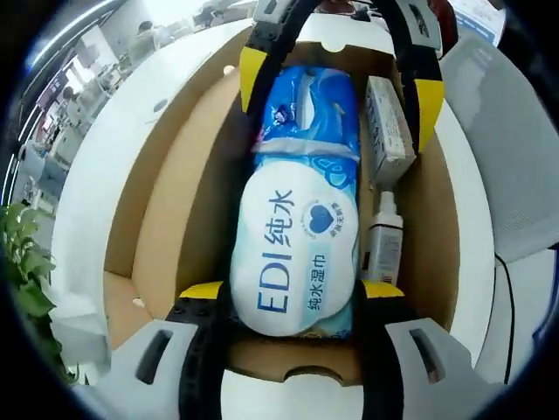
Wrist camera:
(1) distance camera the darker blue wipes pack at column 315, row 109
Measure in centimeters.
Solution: 14.6
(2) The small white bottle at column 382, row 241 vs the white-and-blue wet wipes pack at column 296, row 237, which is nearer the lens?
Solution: white-and-blue wet wipes pack
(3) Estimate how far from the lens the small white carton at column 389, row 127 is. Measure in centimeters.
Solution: 13.0
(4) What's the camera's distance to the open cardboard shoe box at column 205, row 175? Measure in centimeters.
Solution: 10.1
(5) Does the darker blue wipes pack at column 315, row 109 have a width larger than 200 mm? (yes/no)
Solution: no
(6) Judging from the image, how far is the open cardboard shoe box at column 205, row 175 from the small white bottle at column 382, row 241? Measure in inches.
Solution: 5.3
